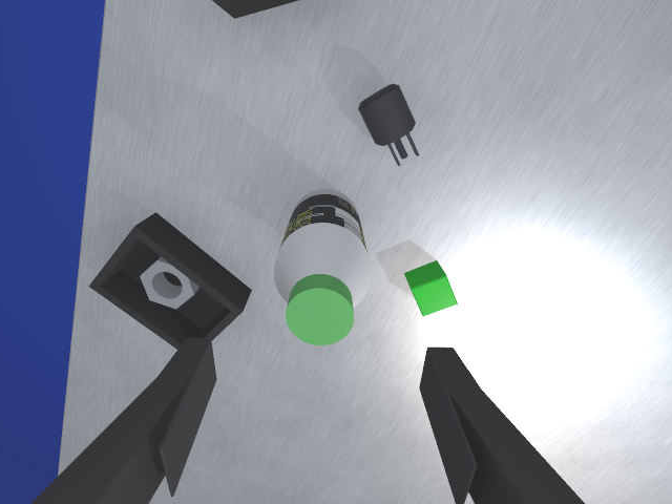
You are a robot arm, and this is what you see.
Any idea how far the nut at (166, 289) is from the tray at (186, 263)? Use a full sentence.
distance from the nut at (166, 289) to the tray at (186, 263) is roughly 4.6 centimeters
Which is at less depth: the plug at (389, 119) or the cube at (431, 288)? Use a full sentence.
The nearer to the camera, of the plug at (389, 119) and the cube at (431, 288), is the plug.
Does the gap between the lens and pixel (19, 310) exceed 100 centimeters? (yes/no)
Yes
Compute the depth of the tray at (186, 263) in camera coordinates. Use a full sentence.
The tray at (186, 263) sits 24.9 centimeters from the camera.
